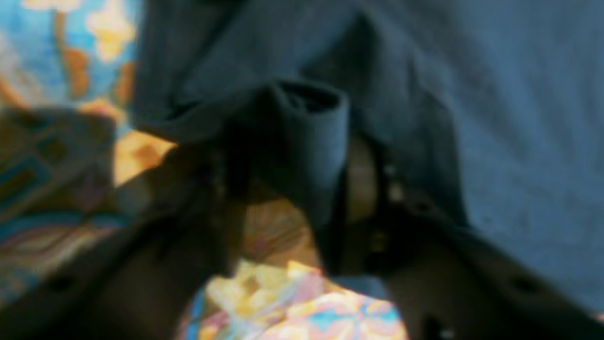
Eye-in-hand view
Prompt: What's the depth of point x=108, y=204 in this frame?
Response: around 11.2 centimetres

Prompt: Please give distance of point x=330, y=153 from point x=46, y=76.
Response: around 8.7 centimetres

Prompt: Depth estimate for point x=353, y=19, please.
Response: around 11.6 centimetres

